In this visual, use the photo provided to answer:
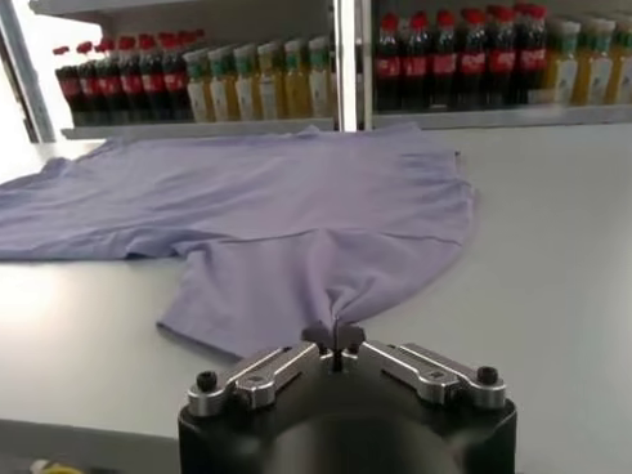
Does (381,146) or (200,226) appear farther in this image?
(381,146)

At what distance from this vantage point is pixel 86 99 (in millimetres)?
1325

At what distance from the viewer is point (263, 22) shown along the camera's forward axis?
1.426m

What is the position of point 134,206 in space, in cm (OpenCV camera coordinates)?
(-19.2, -3.2, 45.5)

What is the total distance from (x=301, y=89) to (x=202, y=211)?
85.5cm

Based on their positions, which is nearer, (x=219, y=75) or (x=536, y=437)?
(x=536, y=437)

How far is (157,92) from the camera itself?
1.269m

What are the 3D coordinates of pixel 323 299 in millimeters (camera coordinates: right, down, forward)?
(5, 39, 266)

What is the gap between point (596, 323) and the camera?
23.8cm

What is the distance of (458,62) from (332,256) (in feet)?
3.170

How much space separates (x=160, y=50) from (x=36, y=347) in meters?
1.190

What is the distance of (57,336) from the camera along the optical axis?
0.266 metres

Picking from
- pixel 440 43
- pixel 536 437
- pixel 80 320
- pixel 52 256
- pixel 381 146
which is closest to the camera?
pixel 536 437

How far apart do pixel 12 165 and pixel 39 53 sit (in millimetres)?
1708

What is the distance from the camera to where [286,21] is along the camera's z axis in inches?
55.56

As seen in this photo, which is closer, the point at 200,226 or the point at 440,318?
the point at 440,318

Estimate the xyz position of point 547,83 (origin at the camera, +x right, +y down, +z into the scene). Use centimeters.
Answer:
(58.6, -38.9, 106.8)

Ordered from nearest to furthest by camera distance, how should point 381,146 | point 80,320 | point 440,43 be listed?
point 80,320 < point 381,146 < point 440,43

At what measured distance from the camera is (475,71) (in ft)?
3.540

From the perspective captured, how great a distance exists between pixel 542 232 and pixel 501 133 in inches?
13.04

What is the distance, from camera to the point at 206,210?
43.0 cm

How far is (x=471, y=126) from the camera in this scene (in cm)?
111.3

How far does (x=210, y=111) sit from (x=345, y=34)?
478 mm
